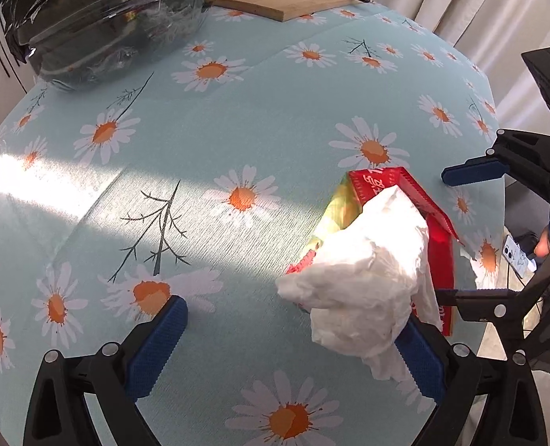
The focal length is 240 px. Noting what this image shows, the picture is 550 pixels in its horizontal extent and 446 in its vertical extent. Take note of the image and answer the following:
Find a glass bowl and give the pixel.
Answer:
(116, 25)

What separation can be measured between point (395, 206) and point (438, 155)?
13.7 centimetres

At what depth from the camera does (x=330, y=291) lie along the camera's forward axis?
0.255 ft

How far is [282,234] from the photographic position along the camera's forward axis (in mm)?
133

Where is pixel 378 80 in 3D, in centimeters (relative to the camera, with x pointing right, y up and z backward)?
(10.4, 14.9, -20.4)

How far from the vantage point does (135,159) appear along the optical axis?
141 millimetres

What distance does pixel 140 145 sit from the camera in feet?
0.476

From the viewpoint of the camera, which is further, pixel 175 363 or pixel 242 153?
pixel 242 153

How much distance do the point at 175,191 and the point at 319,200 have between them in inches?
3.39

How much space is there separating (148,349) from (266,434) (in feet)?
0.261

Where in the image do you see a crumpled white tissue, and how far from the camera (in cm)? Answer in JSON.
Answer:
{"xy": [370, 285], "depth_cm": 7.4}

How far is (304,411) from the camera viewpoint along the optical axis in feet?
0.325

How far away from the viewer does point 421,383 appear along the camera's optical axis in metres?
0.063

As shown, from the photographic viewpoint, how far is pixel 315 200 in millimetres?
143

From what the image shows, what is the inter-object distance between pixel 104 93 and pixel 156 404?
0.251 m

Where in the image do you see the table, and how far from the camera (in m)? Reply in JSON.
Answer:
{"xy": [270, 104], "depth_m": 0.169}

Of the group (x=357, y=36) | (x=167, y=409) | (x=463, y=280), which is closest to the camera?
(x=167, y=409)

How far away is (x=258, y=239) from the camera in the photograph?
0.131m

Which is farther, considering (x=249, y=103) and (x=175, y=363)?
(x=249, y=103)

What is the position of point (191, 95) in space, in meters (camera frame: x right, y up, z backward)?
(-0.067, 0.101, -0.166)
